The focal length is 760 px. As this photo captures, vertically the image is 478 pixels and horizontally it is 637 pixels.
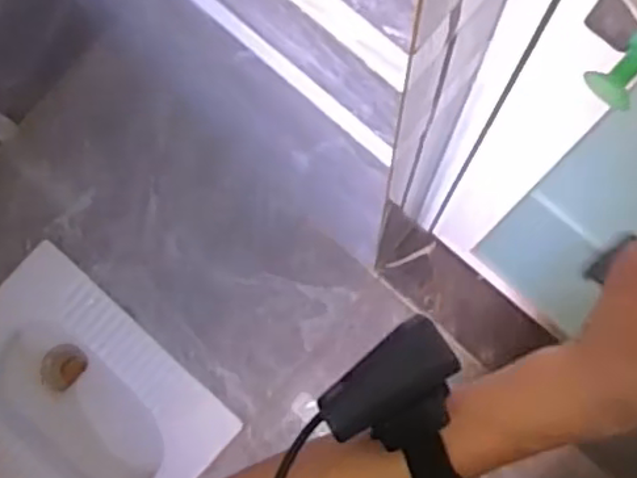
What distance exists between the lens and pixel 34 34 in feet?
4.399

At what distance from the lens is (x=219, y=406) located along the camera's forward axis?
1457 mm

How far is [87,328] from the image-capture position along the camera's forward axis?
59.31 inches

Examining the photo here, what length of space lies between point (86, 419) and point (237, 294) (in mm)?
402

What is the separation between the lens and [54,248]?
1.522 m

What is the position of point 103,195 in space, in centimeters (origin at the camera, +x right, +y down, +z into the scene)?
(-43.1, -8.4, 151.6)

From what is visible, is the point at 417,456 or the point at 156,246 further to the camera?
the point at 156,246

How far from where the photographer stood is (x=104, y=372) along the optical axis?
150.6cm

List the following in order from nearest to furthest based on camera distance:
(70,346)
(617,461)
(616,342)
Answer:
(616,342) < (617,461) < (70,346)

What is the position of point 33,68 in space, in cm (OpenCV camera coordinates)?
(-52.4, -30.7, 140.4)

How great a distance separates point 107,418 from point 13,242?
39.6 centimetres

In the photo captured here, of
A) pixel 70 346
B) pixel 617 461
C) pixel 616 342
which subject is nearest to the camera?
pixel 616 342

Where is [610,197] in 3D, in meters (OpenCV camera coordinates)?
(0.321, -0.043, 0.853)

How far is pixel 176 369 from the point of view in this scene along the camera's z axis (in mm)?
1483

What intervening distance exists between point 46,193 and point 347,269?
61.3 cm

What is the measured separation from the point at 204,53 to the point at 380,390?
1.167m

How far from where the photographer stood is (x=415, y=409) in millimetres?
364

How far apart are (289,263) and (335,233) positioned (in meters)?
0.108

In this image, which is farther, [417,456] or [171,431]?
[171,431]

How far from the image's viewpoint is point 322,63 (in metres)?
0.594

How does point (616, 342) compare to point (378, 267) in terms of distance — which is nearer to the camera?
point (616, 342)

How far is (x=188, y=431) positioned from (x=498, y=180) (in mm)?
753

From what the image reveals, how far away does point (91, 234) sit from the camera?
151.8cm
